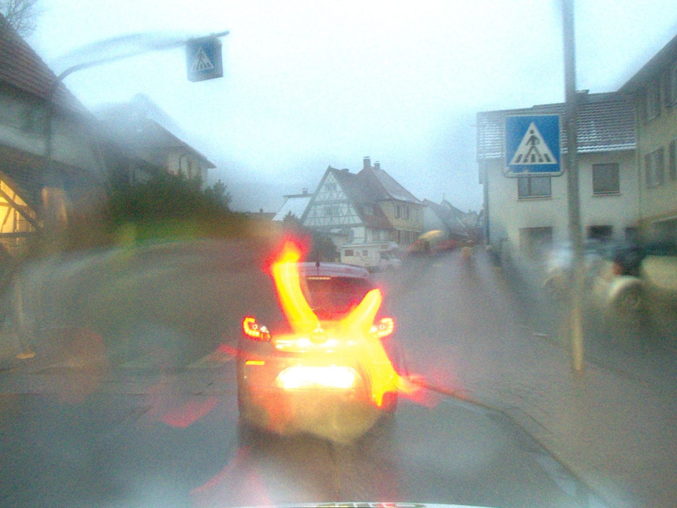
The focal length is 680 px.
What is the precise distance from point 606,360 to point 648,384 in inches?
61.7

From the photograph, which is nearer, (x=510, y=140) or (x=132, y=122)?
(x=510, y=140)

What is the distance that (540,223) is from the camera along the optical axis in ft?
109

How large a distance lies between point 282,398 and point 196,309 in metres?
15.7

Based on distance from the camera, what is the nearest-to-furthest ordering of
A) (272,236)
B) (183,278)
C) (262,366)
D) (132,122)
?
(262,366) < (183,278) < (272,236) < (132,122)

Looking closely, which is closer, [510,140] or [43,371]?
[510,140]

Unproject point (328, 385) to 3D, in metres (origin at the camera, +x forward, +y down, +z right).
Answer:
(6.13, 1.12, -0.08)

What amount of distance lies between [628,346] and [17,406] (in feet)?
30.7

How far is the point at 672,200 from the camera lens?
929 inches

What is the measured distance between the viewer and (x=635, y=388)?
24.5 ft

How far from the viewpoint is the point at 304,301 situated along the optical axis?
20.6ft

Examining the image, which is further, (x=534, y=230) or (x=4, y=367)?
(x=534, y=230)

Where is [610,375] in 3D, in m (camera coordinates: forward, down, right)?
(8.27, 1.40, 3.29)

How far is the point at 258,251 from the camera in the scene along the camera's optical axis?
105ft

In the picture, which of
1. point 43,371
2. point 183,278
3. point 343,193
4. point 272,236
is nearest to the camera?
point 43,371

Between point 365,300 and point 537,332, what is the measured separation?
7.59 meters

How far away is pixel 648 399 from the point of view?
6.97 metres

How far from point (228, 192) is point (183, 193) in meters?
2.37

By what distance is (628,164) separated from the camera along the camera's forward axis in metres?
32.2

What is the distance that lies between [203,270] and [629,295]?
54.3ft

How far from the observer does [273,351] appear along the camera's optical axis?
6214 millimetres

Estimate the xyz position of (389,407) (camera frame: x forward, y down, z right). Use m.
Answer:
(6.25, 1.34, 0.47)

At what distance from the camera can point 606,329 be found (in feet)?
42.4
